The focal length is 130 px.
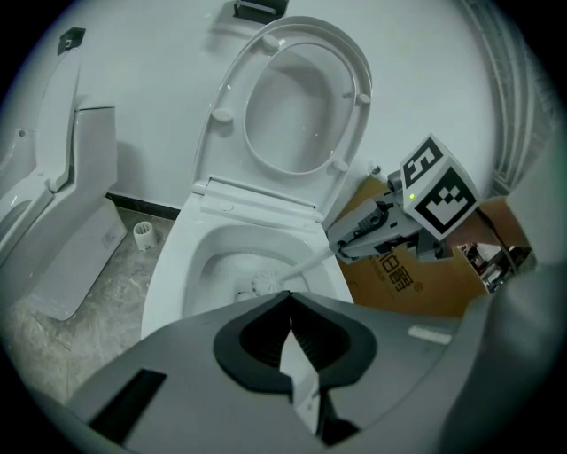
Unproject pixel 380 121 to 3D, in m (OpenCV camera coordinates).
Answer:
(0.455, -0.503, 0.454)

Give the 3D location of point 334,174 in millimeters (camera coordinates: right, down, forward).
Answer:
(137, -145, 343)

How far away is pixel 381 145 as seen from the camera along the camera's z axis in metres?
0.531

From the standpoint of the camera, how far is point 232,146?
252mm

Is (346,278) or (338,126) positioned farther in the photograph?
(346,278)

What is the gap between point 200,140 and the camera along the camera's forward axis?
0.220m

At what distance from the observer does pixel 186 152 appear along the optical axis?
0.466 meters

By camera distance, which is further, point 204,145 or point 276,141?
point 276,141

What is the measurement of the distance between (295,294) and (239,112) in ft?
1.051

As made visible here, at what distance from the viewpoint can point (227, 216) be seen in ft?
0.904

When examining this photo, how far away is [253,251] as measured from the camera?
37.0cm

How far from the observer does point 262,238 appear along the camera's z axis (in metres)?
0.333

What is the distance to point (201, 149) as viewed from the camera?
235 mm

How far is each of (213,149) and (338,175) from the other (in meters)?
0.322

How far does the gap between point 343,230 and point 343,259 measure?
55mm

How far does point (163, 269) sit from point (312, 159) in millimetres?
393

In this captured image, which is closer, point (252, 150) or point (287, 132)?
point (252, 150)
